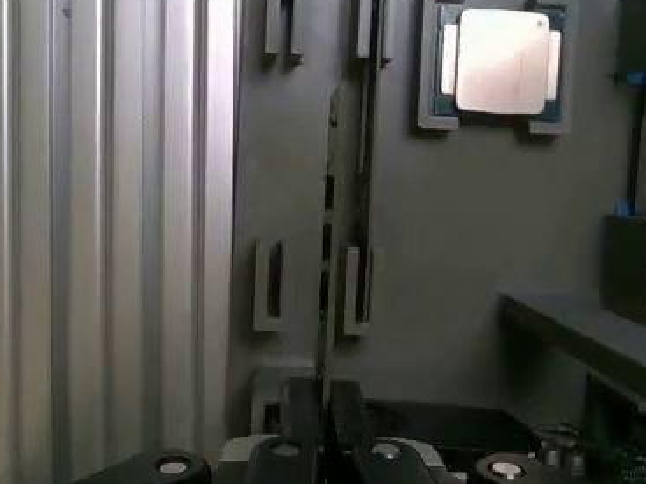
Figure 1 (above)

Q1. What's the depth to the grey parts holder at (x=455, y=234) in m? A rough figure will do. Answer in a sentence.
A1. I'd estimate 0.30 m.

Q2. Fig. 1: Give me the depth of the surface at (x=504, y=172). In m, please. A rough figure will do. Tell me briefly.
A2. Maybe 0.30 m.

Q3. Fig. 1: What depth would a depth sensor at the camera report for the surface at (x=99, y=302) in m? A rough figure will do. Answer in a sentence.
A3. It's roughly 0.29 m from the lens.

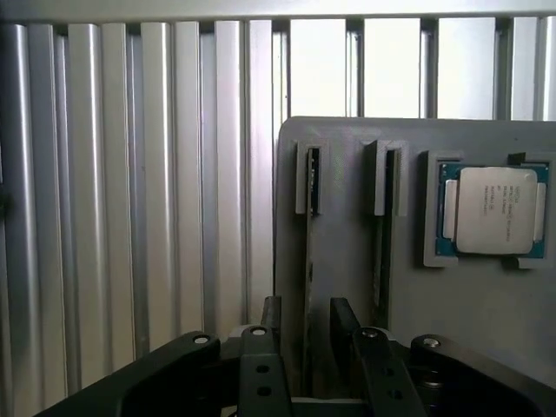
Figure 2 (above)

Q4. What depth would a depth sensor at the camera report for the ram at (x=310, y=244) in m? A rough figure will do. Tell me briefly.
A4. 0.17 m from the camera.

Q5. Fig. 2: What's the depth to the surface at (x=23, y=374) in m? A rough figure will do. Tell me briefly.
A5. Approximately 0.19 m.

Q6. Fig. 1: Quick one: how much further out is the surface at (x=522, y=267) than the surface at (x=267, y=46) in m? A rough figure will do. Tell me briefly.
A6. Around 0.05 m deeper.

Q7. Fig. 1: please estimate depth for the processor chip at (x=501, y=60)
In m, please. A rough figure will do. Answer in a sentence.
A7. Its depth is about 0.29 m.

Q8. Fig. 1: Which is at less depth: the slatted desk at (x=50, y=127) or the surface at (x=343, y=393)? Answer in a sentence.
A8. It's the surface at (x=343, y=393).

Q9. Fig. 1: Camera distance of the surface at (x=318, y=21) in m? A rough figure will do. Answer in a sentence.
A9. It's roughly 0.29 m from the lens.

